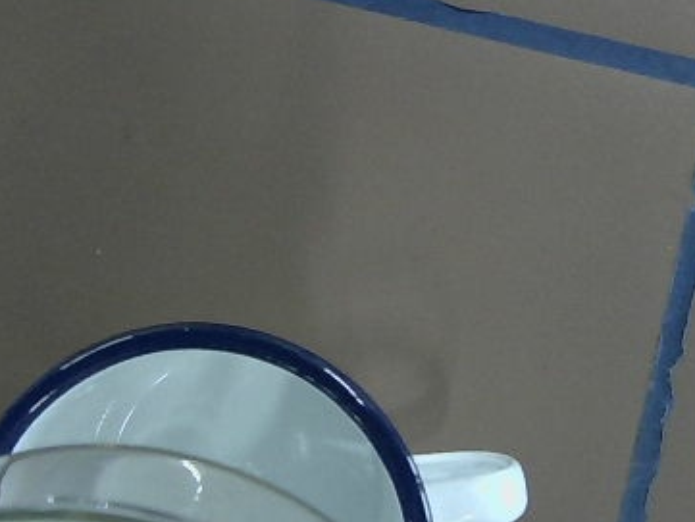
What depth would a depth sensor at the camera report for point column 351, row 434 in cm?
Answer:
about 22.0 centimeters
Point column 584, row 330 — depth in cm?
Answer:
about 30.4 centimeters
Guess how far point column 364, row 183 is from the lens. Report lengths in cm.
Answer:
about 30.8 centimeters
